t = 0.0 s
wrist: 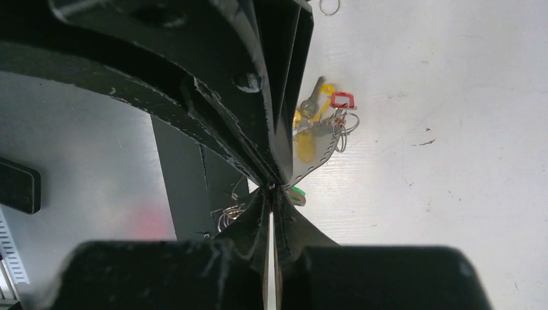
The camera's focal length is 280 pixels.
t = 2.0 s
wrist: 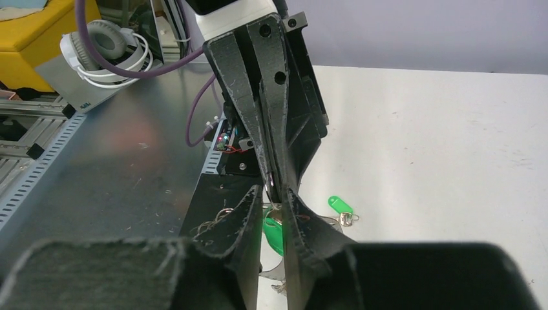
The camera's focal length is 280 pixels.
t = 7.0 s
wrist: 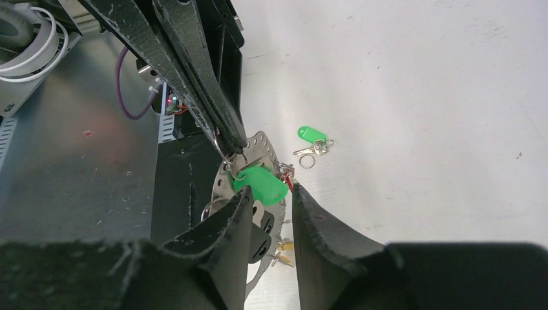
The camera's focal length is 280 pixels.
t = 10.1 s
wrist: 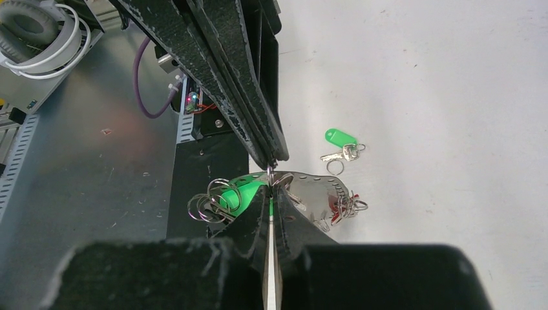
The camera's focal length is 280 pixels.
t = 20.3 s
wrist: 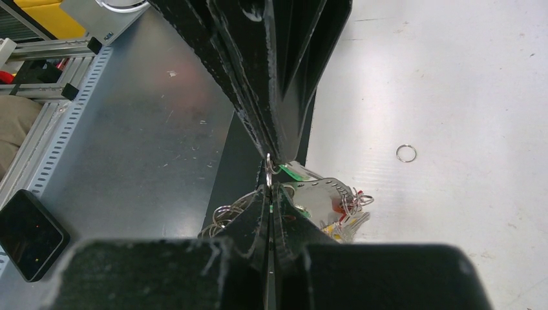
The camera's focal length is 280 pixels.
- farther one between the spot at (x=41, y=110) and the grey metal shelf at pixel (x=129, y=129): the spot at (x=41, y=110)
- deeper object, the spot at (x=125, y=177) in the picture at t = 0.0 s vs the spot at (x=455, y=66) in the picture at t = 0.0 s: the spot at (x=125, y=177) in the picture at t = 0.0 s
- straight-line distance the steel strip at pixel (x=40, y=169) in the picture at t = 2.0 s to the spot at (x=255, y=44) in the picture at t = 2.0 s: 622 mm
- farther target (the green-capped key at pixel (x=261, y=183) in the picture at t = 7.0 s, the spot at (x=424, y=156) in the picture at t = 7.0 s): the spot at (x=424, y=156) in the picture at t = 7.0 s
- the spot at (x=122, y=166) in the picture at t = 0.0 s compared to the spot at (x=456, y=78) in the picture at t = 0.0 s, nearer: the spot at (x=456, y=78) in the picture at t = 0.0 s
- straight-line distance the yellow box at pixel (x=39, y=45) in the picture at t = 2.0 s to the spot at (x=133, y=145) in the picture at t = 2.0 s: 1863 mm
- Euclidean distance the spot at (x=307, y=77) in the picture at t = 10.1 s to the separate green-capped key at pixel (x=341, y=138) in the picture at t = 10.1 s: 132 mm
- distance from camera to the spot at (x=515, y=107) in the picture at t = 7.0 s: 399 mm
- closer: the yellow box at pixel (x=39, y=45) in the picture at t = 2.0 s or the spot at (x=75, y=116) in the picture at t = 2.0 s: the spot at (x=75, y=116) in the picture at t = 2.0 s
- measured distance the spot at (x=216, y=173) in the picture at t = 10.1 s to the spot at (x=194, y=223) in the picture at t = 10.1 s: 80 mm
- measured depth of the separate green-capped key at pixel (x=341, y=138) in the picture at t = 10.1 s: 401 mm
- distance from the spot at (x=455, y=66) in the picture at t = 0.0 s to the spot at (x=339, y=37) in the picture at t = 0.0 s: 132 mm
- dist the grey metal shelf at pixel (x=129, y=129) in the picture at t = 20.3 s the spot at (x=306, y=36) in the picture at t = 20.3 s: 475 mm
